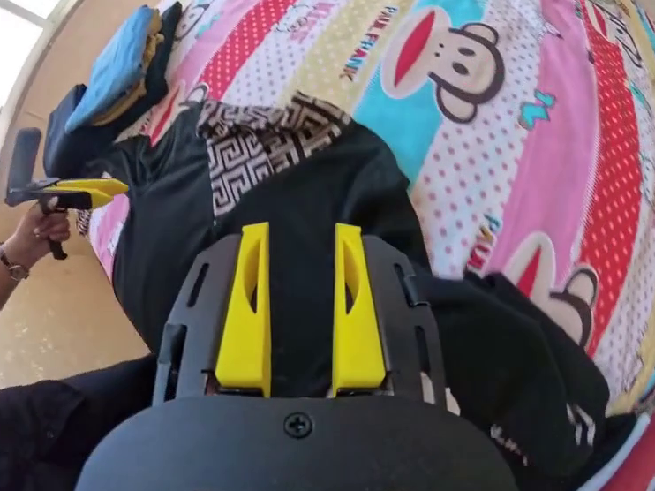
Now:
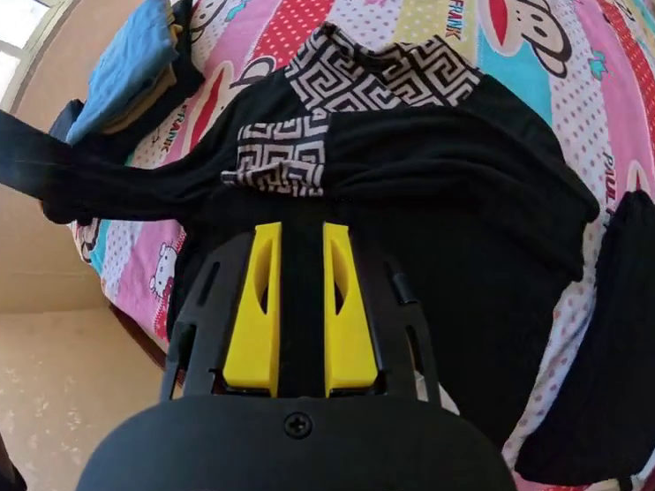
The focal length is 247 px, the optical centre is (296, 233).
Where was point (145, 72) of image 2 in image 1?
[121, 85]
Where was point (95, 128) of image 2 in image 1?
[85, 122]
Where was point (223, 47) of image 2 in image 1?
[186, 64]
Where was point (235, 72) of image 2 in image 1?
[184, 92]
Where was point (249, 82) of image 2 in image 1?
[189, 105]
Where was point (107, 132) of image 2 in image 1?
[95, 124]
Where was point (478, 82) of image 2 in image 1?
[339, 134]
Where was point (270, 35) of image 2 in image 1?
[213, 63]
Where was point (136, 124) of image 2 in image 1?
[116, 121]
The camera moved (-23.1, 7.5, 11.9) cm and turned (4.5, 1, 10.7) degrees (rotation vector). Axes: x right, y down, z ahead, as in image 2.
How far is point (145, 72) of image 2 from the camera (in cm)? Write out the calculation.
Same point in image 1: (121, 85)
Lens distortion: too large to triangulate
Depth by eye ≈ 39.6 cm
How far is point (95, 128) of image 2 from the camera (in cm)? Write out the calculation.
Same point in image 1: (85, 122)
Lens distortion: too large to triangulate
Depth by eye ≈ 43.6 cm
